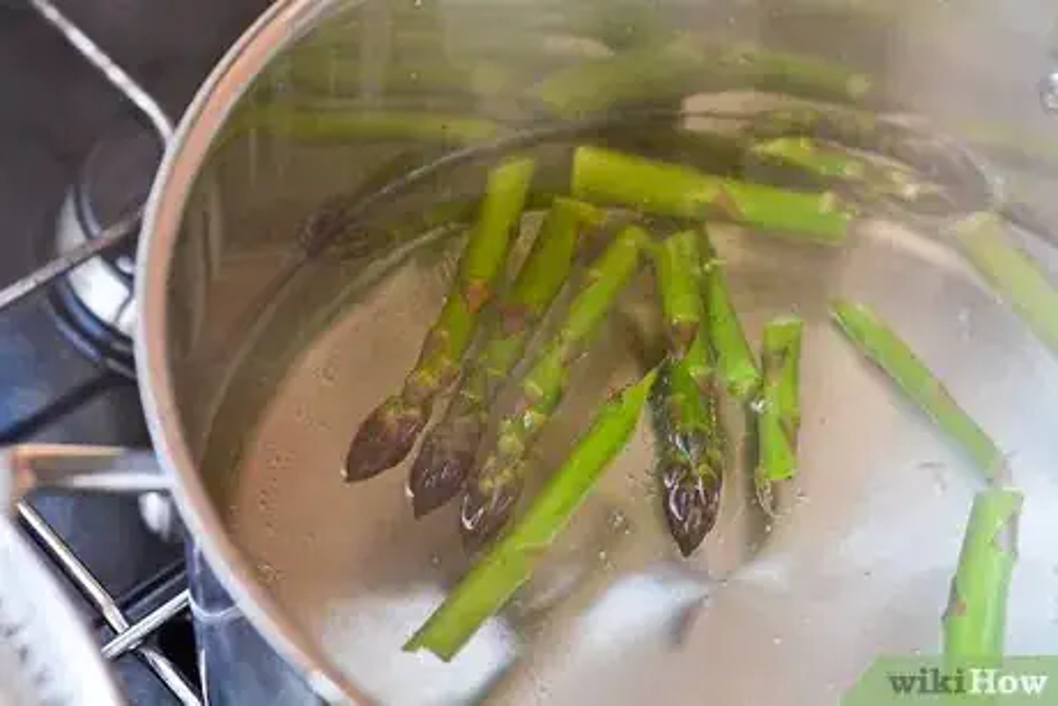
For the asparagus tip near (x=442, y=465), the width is 1.0 cm.
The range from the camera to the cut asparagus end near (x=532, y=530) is 42.7 cm.
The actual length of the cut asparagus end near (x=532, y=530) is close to 6.5 cm.
